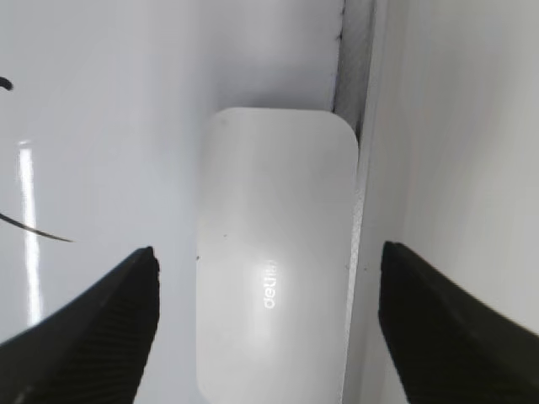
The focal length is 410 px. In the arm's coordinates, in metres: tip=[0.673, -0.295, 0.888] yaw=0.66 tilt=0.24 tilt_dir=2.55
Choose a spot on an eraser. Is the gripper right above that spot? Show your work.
Eraser: pixel (274, 168)
Spot straight below the gripper: (274, 219)
Gap right in the image ≈ -0.001 m
Gap up in the image ≈ 0.022 m
Image right, in the arm's axes = (cos(yaw), sin(yaw)) = (cos(0.66), sin(0.66)) = (0.790, 0.613)
Image up, in the arm's axes = (-sin(yaw), cos(yaw)) = (-0.613, 0.790)
Move = gap right * image right + gap up * image up = -0.001 * (0.790, 0.613) + 0.022 * (-0.613, 0.790) = (-0.014, 0.017) m
Goal = tip + move = (0.673, -0.295) + (-0.014, 0.017) = (0.659, -0.278) m
Distance to move = sqrt((-0.014)^2 + 0.017^2) = 0.022 m
Lined up (within 0.02 m)? 0.022 >= 0.02, so no
